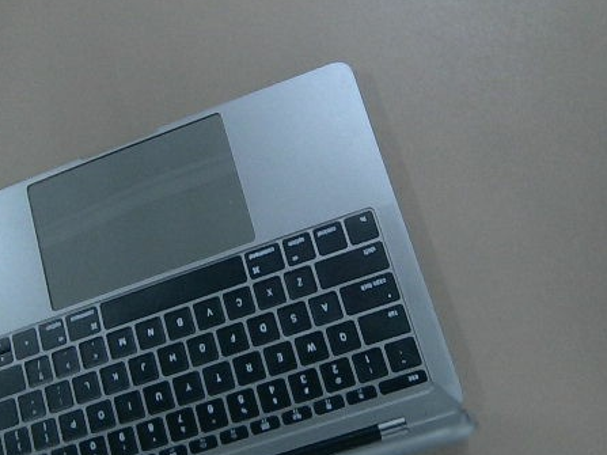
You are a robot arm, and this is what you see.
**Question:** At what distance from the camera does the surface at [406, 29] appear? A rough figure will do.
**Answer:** 0.38 metres.

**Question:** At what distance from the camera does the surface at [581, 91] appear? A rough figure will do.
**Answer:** 0.35 metres.

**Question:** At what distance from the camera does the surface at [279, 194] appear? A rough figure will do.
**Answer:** 0.37 metres.

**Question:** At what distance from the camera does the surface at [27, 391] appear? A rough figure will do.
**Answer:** 0.38 metres.

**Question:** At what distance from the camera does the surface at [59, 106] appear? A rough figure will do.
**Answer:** 0.43 metres.

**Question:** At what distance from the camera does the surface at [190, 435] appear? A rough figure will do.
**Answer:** 0.36 metres.

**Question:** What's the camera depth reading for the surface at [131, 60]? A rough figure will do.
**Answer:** 0.42 metres.

